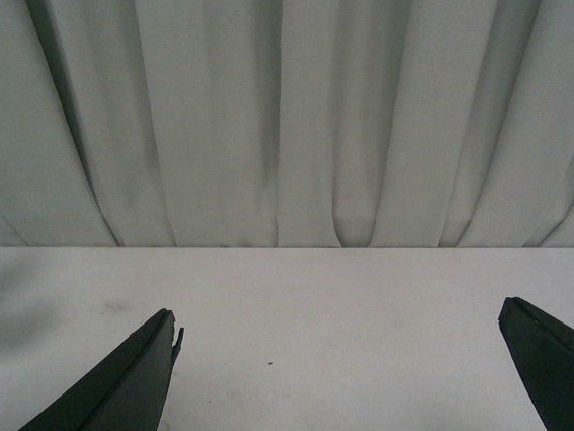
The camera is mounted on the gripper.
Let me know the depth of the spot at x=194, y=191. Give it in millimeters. 512 millimeters.
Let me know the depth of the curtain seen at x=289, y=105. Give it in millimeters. 437 millimeters.
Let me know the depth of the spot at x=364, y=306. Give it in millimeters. 481 millimeters.
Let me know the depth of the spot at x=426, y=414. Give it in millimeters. 357 millimeters.
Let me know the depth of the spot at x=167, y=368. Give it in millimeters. 95 millimeters.
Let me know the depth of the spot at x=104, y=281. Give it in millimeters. 529 millimeters.
